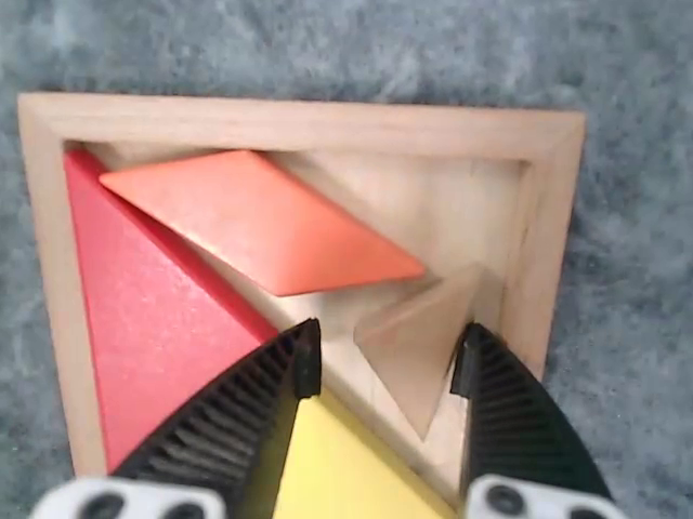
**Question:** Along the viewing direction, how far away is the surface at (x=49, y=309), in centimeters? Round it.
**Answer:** 12 centimeters from the camera.

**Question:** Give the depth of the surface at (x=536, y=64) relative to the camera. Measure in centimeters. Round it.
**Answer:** I'd estimate 11 centimeters.

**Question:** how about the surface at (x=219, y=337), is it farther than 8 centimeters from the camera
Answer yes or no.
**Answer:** yes

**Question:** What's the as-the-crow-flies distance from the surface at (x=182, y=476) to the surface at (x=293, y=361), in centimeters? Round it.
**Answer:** ~4 centimeters

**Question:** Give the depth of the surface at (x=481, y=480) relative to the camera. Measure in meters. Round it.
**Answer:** The surface at (x=481, y=480) sits about 0.08 meters away.

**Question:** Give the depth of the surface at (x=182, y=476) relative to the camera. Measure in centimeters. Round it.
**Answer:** 8 centimeters or so.

